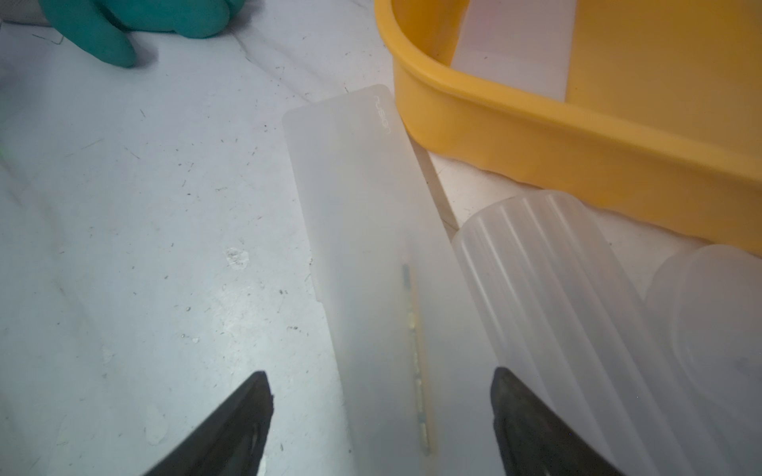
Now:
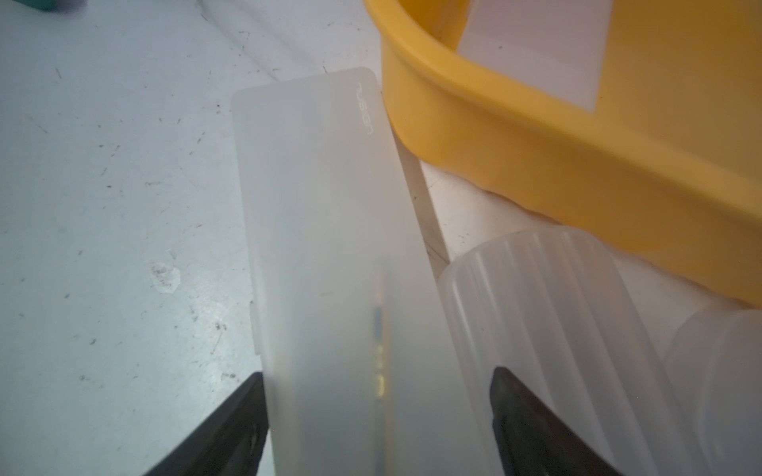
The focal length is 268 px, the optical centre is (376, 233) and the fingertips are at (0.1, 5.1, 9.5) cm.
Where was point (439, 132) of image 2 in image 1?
[443, 126]
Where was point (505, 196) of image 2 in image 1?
[499, 173]
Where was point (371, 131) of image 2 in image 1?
[389, 131]
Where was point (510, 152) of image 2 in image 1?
[497, 135]
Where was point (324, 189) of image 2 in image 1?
[355, 180]
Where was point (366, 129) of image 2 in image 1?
[385, 130]
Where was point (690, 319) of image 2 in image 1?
[665, 262]
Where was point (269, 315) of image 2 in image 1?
[320, 279]
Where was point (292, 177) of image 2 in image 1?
[329, 174]
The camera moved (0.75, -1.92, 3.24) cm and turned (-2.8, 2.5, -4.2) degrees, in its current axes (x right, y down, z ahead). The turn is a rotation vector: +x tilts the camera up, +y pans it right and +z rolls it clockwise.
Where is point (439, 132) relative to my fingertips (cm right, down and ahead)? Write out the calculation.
Match in image 1: (443, 126)
Lens distortion: small, but non-square pixels can throw off triangulation
Depth by eye ≈ 10.9 cm
Right of the camera ≈ 2.6 cm
Down from the camera ≈ -3.8 cm
From the fingertips = (right, down, depth) − fingertips = (2.6, -3.8, 10.9) − (0.1, 5.1, 9.5) = (2.5, -8.9, 1.4) cm
Between the fingers? no
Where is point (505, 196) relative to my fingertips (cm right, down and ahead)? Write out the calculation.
Match in image 1: (499, 173)
Lens distortion: small, but non-square pixels can throw off triangulation
Depth by eye ≈ 13.1 cm
Right of the camera = (x − centre x) × depth / focal length = (505 − 376) × 13.1 / 268 = 6.3 cm
Down from the camera = (y − centre y) × depth / focal length = (196 − 233) × 13.1 / 268 = -1.8 cm
From the fingertips = (right, down, depth) − fingertips = (6.3, -1.8, 13.1) − (0.1, 5.1, 9.5) = (6.2, -6.9, 3.6) cm
Between the fingers? no
